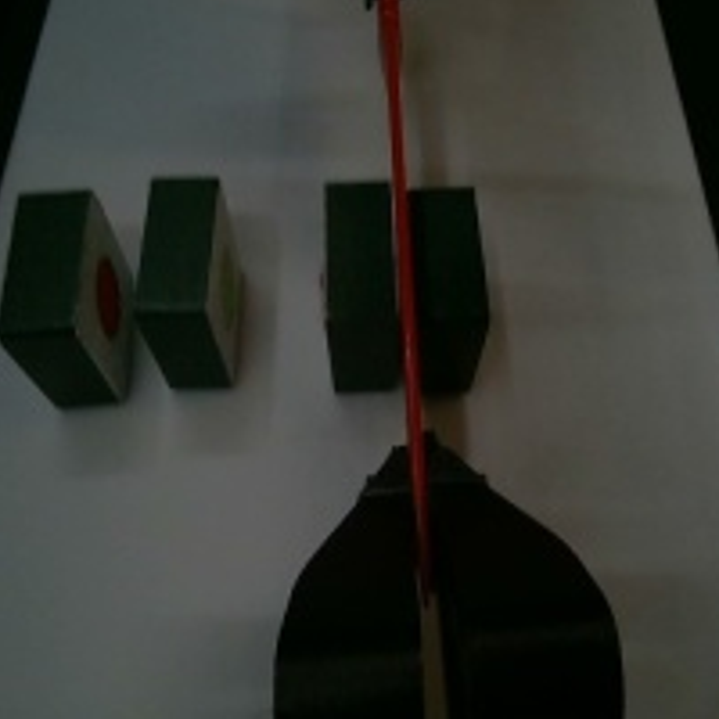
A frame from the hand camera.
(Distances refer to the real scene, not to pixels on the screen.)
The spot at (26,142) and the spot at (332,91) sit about 4.2 inches from each other.
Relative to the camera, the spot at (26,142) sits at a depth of 8.0 inches.
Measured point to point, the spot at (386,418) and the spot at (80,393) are 3.5 inches apart.
